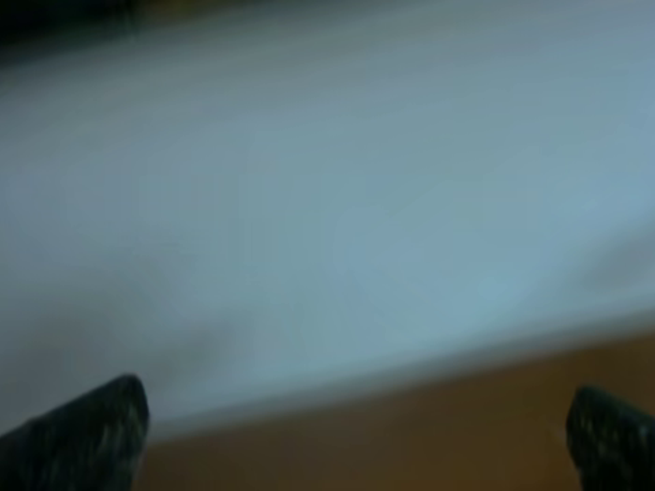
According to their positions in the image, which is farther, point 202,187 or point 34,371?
point 34,371

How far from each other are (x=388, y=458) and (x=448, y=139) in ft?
1.013

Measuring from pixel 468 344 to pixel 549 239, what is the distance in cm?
15.4

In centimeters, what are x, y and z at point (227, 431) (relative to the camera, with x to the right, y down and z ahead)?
(-10.9, 20.5, 49.7)

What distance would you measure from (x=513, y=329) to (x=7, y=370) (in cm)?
54.0

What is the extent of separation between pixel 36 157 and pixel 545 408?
0.477m

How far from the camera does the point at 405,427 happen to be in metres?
0.445

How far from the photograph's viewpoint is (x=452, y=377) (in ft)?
1.536

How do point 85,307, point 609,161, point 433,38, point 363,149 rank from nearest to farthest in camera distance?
1. point 433,38
2. point 363,149
3. point 609,161
4. point 85,307

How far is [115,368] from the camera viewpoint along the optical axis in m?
0.496

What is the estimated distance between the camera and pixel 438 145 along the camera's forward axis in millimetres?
326

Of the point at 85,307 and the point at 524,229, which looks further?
the point at 85,307

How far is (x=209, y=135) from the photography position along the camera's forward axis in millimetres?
310

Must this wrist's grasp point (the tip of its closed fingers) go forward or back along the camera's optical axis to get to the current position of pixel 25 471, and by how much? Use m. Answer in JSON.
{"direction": "back", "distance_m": 0.031}

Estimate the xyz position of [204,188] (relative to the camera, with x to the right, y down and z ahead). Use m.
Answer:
(-0.091, -0.042, 0.341)

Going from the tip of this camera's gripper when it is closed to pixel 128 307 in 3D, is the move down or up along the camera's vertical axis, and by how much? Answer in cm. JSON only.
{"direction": "down", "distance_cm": 2.4}

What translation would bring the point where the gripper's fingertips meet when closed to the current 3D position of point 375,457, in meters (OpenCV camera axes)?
(0.041, 0.176, 0.338)

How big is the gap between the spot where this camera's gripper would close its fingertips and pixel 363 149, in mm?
254

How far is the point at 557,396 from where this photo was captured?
0.423 meters

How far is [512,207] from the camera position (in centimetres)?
37.6

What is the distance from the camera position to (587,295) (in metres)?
0.476

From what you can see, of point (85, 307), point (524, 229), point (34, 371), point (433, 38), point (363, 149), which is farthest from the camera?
point (34, 371)

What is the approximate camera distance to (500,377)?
454mm

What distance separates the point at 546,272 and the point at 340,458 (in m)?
0.284

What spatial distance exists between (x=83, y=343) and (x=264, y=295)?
0.190 m

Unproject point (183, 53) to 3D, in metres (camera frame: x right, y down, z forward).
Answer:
(-0.086, -0.116, 0.276)
